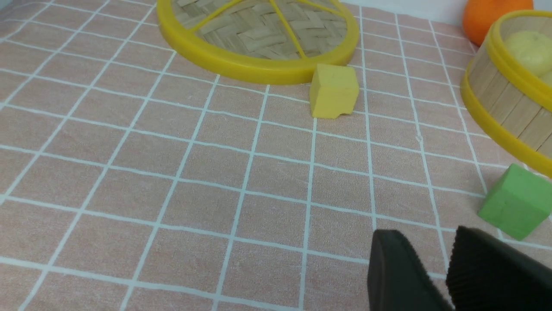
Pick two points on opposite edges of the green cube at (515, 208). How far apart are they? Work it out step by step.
Real span: about 4.8 cm
Opposite edges: (502, 231), (536, 175)
Span in the image = sqrt((536 - 502)^2 + (231 - 175)^2) = 66 px
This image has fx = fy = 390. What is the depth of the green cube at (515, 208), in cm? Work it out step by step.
Distance = focal length * real span / span in the image = 390 * 4.8 / 66 = 28.4 cm
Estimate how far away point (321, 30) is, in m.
0.410
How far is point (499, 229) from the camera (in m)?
0.292
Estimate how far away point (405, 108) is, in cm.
38.1
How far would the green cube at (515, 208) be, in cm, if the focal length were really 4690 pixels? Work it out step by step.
Distance = focal length * real span / span in the image = 4690 * 4.8 / 66 = 341.1 cm
